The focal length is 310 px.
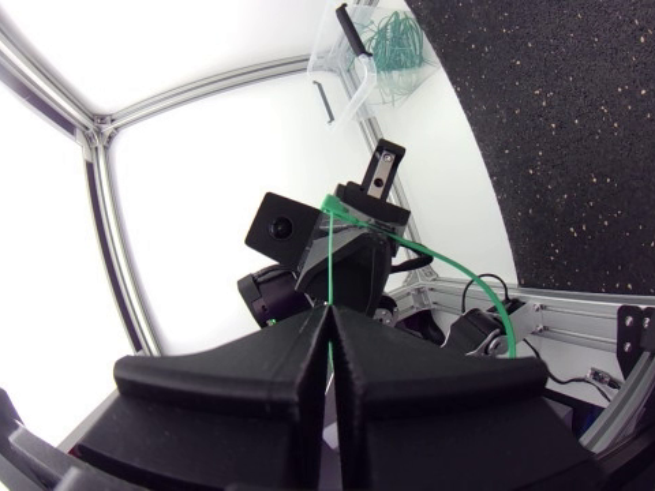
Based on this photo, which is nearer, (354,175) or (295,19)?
(295,19)

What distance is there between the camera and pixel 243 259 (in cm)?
76.3

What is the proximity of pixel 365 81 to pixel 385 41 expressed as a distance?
0.571 ft

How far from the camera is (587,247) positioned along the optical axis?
314 millimetres

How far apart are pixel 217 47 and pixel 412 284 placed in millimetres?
798

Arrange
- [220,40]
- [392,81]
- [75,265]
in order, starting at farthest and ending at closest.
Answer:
[220,40], [75,265], [392,81]

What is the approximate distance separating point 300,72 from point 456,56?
522 millimetres

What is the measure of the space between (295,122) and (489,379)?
2.776 feet

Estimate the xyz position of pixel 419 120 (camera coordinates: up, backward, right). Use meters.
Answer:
(0.274, -0.623, 0.202)

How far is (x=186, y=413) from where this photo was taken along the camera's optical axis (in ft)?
0.126

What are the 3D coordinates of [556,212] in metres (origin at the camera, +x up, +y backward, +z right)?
(0.044, -0.356, 0.328)

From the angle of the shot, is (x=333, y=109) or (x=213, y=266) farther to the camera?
(x=333, y=109)

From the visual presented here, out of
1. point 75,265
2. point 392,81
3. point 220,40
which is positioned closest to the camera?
point 392,81

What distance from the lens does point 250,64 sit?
2.428 ft

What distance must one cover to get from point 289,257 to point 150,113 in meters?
0.773

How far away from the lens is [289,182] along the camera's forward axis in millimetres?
792

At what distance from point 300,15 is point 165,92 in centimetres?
41.6

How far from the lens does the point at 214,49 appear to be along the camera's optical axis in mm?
613

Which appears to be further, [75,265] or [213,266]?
[213,266]

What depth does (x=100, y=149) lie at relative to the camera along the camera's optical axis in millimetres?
646

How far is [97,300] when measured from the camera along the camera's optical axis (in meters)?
0.585

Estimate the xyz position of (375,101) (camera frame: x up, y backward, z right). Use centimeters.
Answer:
(29.9, -59.1, 10.0)

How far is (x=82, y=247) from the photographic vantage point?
57.0 centimetres
